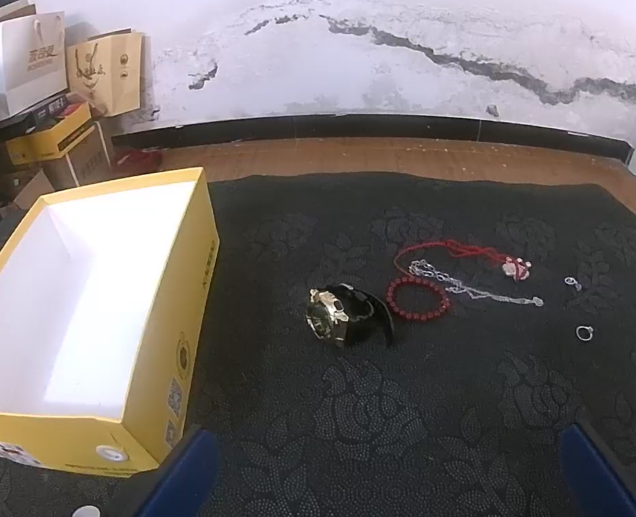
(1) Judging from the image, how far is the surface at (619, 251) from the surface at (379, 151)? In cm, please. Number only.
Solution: 127.5
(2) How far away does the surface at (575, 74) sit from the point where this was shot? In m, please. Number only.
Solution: 1.479
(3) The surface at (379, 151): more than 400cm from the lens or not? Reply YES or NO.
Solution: NO
